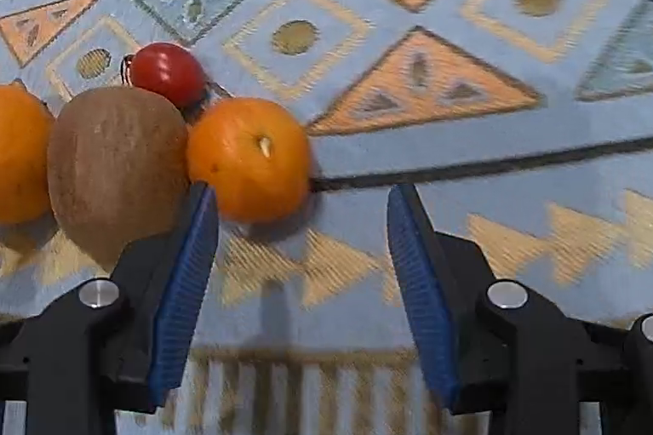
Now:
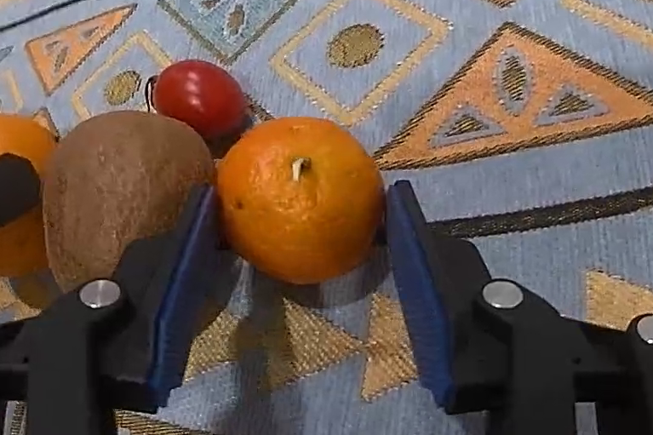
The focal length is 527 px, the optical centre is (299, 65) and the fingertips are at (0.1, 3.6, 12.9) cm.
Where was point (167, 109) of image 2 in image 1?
[141, 83]
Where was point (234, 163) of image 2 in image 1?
[209, 135]
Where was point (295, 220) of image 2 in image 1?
[256, 181]
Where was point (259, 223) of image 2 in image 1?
[228, 182]
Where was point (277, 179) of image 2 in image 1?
[245, 151]
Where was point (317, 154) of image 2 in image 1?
[272, 130]
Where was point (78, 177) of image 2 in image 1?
[86, 137]
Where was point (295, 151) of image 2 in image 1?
[255, 128]
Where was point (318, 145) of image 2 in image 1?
[270, 112]
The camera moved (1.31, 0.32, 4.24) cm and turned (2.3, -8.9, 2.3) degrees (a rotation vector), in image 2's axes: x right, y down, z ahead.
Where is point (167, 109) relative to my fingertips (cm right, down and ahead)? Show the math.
Same point in image 1: (141, 83)
Lens distortion: small
Without the rotation = (141, 83) rotated by (-2.3, 8.9, -2.3) degrees = (228, 108)
Disparity in x = 228 - 167 = 61 px
Pixels from centre = 228 - 299 = -71 px
Depth = (focal length * move right - pixels from centre * move ahead) / disparity = (527 * 1.31 - (-71) * 4.24) / 61 = (690.37 - (-301.04)) / 61 = 991.41 / 61 = 16.3 cm
Right of the camera ≈ -4.2 cm
Down from the camera ≈ 1.4 cm
Offset = (right, down, depth) - fingertips = (-4.2, 1.4, 16.3) - (0.1, 3.6, 12.9) = (-4.3, -2.2, 3.4) cm
Would the fingertips close on that exact spot? no
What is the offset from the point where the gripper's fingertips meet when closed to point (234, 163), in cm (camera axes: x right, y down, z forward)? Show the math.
Same point in image 1: (209, 135)
Lens distortion: small
Without the rotation = (209, 135) rotated by (-2.3, 8.9, -2.3) degrees = (295, 157)
Disparity in x = 295 - 234 = 61 px
Pixels from centre = 295 - 299 = -4 px
Depth = (focal length * move right - pixels from centre * move ahead) / disparity = (527 * 1.31 - (-4) * 4.24) / 61 = (690.37 - (-16.96)) / 61 = 707.33 / 61 = 11.6 cm
Right of the camera = (x - centre x) * depth / focal length = (234 - 299) * 11.6 / 527 = -1.4 cm
Down from the camera = (y - centre y) * depth / focal length = (163 - 65) * 11.6 / 527 = 2.2 cm
Offset = (right, down, depth) - fingertips = (-1.4, 2.2, 11.6) - (0.1, 3.6, 12.9) = (-1.5, -1.4, -1.3) cm
Would the fingertips close on that exact spot? maybe
